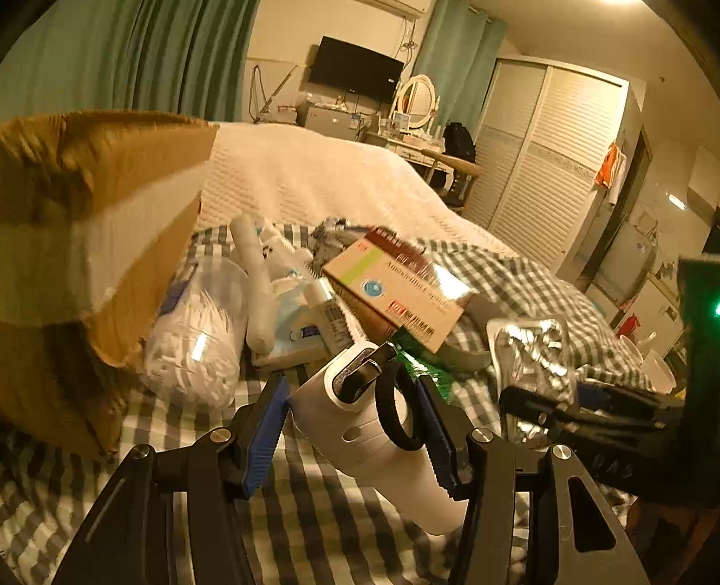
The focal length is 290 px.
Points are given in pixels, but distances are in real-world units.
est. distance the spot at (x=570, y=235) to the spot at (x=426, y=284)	202 centimetres
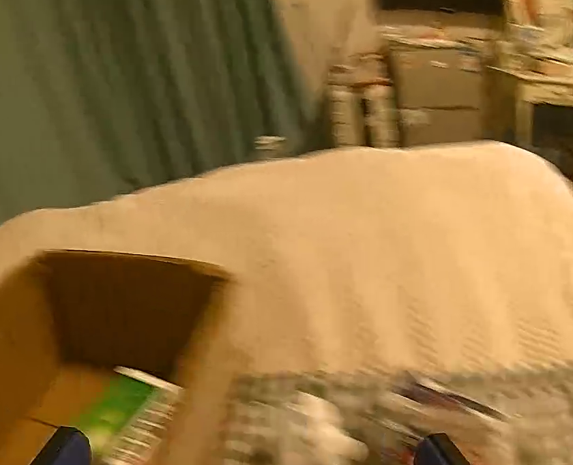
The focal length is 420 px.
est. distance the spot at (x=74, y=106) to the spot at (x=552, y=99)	211 centimetres
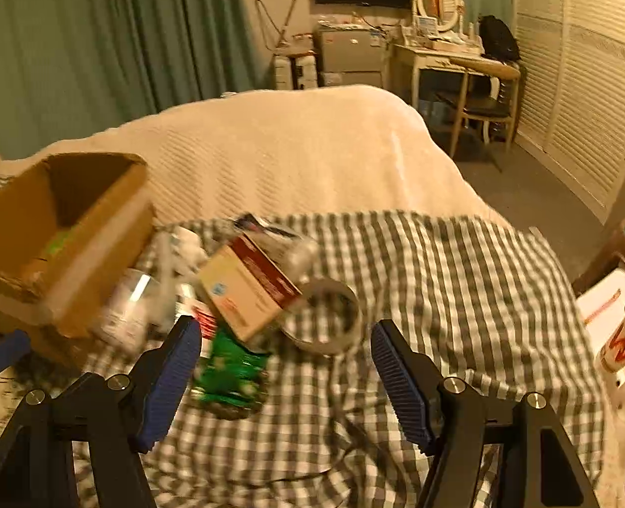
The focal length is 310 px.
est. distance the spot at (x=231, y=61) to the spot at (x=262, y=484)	230 centimetres
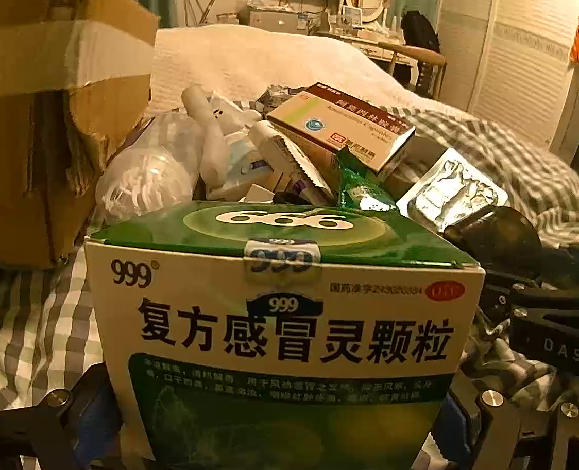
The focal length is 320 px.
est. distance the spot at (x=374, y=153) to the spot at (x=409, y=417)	20 centimetres
